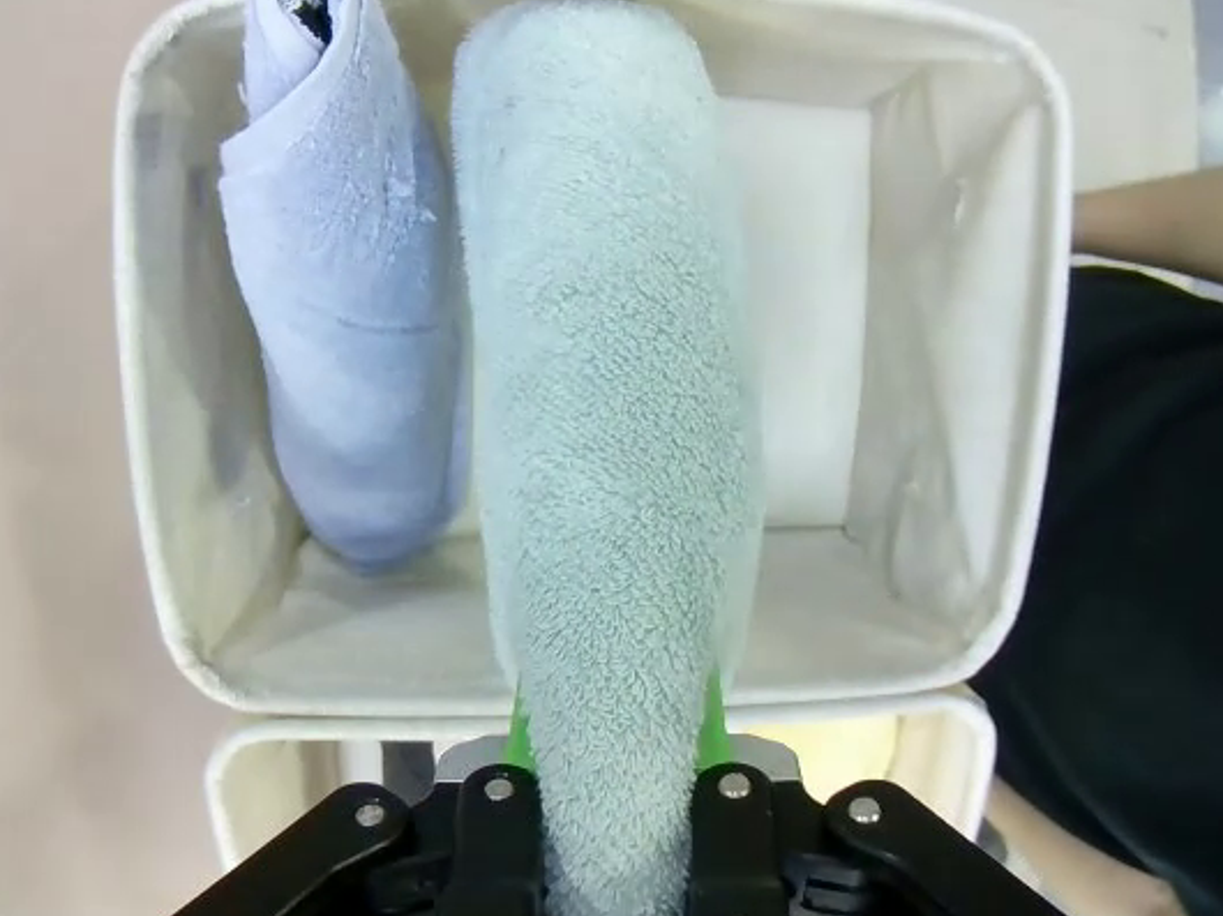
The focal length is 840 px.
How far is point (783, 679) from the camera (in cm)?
26.6
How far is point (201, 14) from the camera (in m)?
0.190
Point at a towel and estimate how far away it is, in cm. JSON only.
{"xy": [617, 407], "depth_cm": 13.0}
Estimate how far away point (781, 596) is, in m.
0.326
